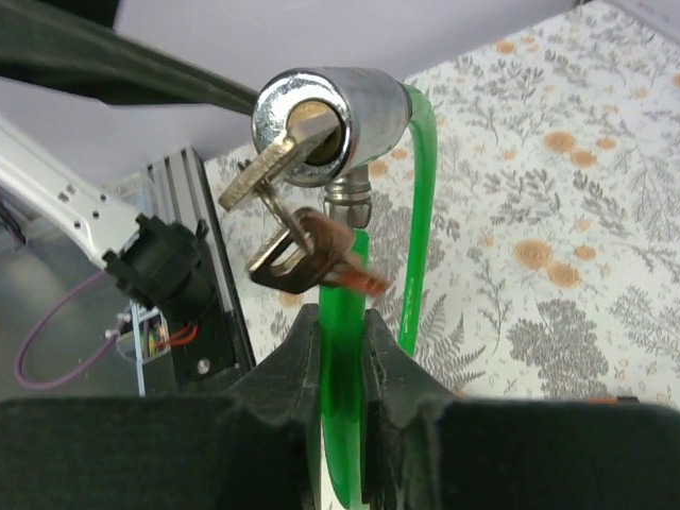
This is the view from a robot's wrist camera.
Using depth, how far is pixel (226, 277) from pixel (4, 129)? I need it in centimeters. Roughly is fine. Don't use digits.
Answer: Twenty-eight centimetres
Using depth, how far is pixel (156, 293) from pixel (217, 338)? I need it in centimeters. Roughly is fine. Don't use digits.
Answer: Ten centimetres
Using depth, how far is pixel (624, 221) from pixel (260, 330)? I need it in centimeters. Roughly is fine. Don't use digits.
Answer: Forty-three centimetres
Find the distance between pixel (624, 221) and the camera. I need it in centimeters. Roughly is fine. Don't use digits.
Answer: Fifty-one centimetres
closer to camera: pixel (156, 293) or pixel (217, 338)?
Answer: Pixel (156, 293)
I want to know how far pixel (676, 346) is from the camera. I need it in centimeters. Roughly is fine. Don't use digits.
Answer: Forty-three centimetres
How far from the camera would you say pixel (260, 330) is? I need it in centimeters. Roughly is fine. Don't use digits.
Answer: Fifty-three centimetres
